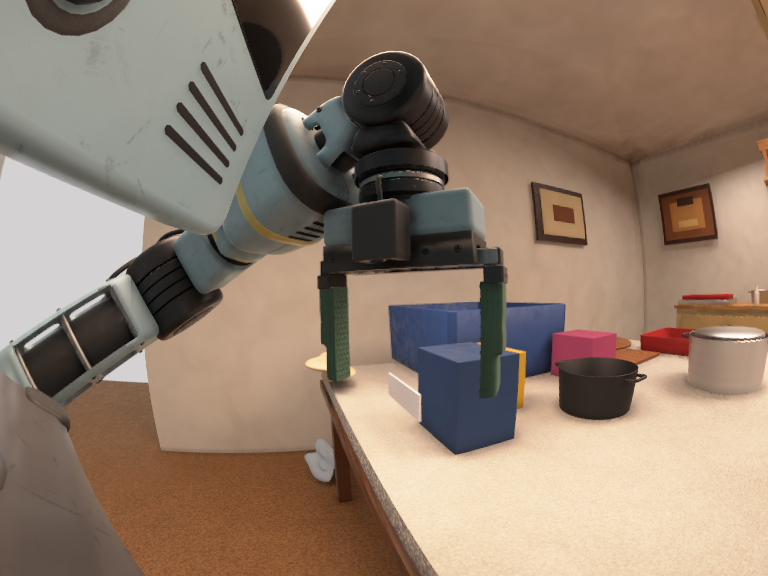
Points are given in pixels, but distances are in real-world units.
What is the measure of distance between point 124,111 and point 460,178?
8.764 feet

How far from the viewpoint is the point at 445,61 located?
1.974 meters

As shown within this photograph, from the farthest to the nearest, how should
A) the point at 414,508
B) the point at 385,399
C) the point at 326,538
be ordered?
the point at 326,538, the point at 385,399, the point at 414,508

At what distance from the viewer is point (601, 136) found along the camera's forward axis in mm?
2816

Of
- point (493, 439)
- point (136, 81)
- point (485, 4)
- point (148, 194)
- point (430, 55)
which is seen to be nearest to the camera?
point (136, 81)

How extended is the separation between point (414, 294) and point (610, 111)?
8.822ft

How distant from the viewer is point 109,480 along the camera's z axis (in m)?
1.211

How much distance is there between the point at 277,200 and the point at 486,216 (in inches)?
101.27

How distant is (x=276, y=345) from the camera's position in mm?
2057

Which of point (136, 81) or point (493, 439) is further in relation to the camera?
point (493, 439)

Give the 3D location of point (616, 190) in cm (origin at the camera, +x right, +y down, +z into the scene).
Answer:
(293.3, -123.0, 319.5)

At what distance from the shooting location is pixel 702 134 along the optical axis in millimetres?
2093

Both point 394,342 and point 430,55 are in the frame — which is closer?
point 394,342

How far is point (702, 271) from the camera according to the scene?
2456 mm

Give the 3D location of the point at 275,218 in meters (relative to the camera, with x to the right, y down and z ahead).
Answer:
(-0.082, -0.053, 0.231)

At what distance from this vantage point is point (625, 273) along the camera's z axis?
3181 mm

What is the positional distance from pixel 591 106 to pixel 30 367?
361.8 centimetres

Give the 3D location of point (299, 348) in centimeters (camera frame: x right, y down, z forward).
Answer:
(-57.2, 40.9, 210.2)

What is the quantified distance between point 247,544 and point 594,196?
13.908 ft

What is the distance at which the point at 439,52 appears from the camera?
1871 mm

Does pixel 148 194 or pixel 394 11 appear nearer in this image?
pixel 148 194

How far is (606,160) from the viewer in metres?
3.167

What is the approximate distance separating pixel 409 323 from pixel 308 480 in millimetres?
1172
